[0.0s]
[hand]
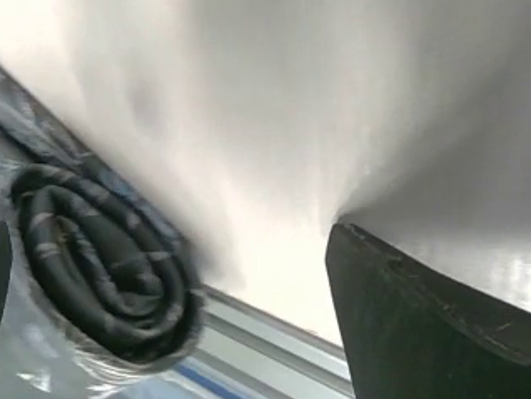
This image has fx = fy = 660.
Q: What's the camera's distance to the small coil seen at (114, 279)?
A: 20.1 centimetres
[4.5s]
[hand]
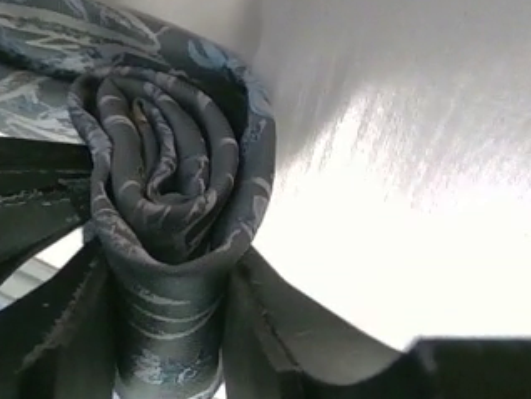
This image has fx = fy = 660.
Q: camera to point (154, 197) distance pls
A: 13.8 centimetres
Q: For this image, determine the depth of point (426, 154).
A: 16.5 centimetres
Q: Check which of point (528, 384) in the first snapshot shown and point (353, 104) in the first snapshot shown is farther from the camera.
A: point (353, 104) in the first snapshot shown
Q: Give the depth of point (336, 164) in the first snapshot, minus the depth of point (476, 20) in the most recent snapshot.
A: 2.3 centimetres
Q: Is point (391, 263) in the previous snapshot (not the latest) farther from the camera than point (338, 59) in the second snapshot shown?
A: no
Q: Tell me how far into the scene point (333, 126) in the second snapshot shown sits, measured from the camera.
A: 16.9 centimetres
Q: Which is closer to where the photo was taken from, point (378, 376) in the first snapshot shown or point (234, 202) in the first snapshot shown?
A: point (378, 376) in the first snapshot shown
